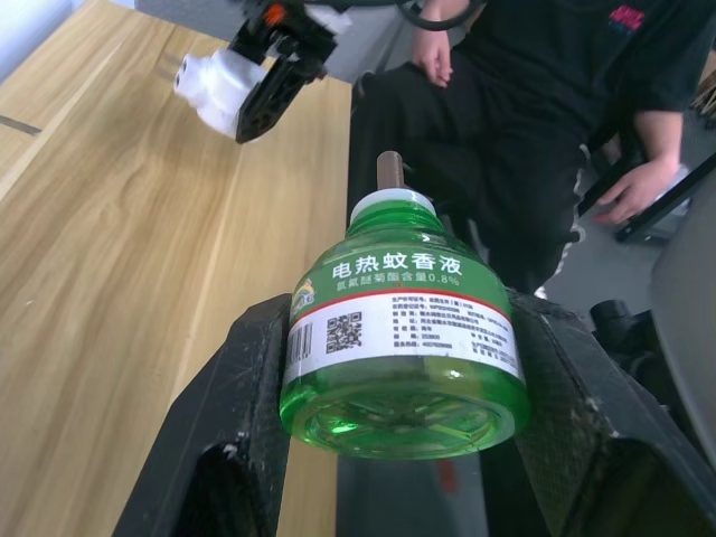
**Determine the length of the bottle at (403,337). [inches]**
about 2.2 in

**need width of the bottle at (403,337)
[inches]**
about 1.5 in

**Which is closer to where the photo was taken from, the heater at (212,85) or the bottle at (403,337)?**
the bottle

